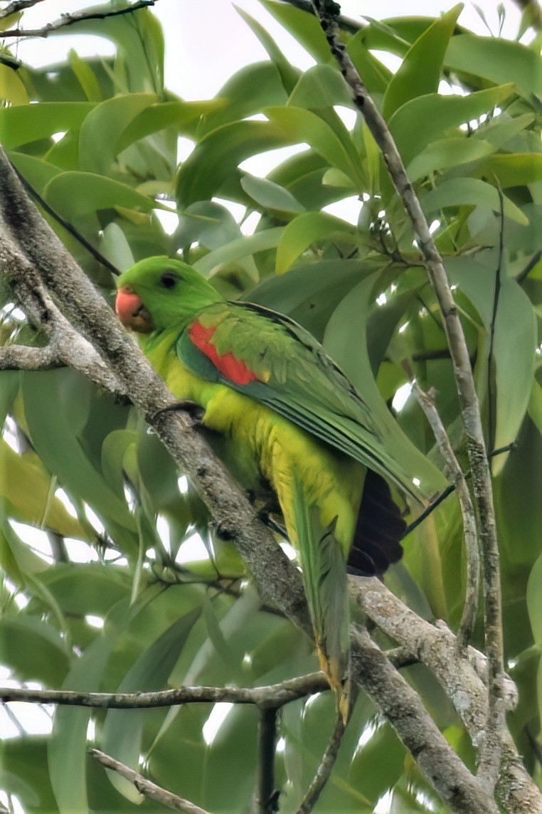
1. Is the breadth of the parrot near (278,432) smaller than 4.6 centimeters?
no
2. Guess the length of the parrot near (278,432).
about 30 centimeters
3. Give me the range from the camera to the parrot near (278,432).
about 79 centimeters
